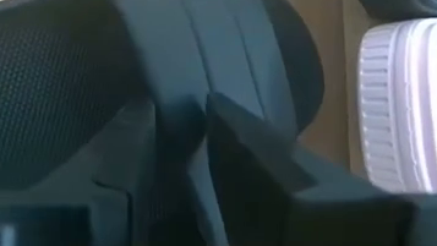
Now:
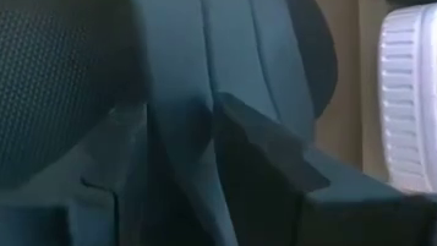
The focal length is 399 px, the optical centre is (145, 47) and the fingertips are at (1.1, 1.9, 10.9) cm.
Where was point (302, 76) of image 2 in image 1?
[287, 87]
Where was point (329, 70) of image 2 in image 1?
[316, 83]
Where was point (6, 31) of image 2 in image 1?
[7, 50]
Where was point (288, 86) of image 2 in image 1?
[275, 95]
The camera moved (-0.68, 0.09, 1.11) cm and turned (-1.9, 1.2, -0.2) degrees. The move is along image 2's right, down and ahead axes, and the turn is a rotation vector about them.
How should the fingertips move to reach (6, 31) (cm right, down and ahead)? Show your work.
Match in image 1: (7, 50)
Lens distortion: small, but the parallax is too slight for a reliable depth
Depth by eye ~ 9.8 cm
Right of the camera = (x - centre x) * depth / focal length = (6 - 145) * 9.8 / 399 = -3.4 cm
Down from the camera = (y - centre y) * depth / focal length = (31 - 47) * 9.8 / 399 = -0.4 cm
From the fingertips = (right, down, depth) - fingertips = (-3.4, -0.4, 9.8) - (1.1, 1.9, 10.9) = (-4.5, -2.3, -1.1) cm
Between the fingers? no
